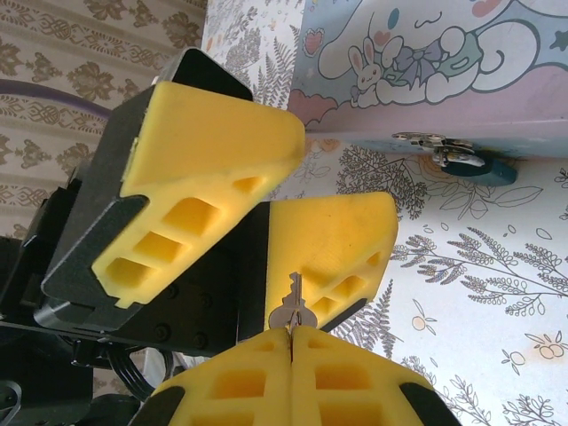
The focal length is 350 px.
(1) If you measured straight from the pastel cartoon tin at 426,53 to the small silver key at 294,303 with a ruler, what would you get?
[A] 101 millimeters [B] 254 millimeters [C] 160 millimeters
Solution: A
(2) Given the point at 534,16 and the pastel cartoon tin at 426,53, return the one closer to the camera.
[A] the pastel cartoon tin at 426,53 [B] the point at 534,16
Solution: B
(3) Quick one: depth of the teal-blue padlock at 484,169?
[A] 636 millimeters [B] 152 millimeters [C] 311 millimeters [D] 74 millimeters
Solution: B
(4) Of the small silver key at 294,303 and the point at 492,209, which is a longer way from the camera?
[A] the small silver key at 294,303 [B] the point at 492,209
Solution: B
